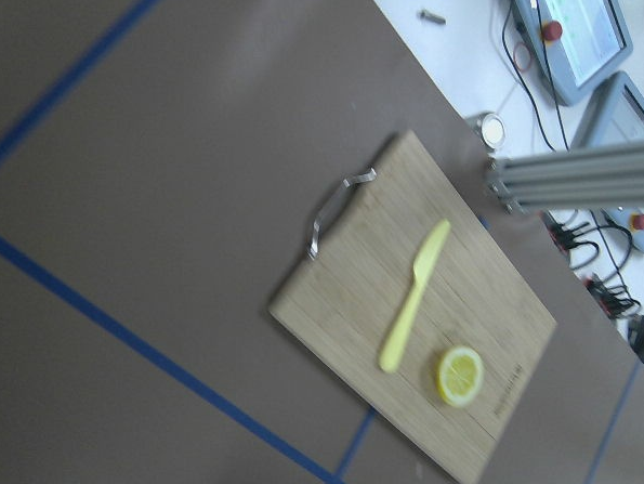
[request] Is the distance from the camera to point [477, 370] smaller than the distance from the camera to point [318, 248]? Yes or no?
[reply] No.
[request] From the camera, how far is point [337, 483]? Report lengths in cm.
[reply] 50.8 cm.
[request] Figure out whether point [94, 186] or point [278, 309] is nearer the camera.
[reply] Point [94, 186].
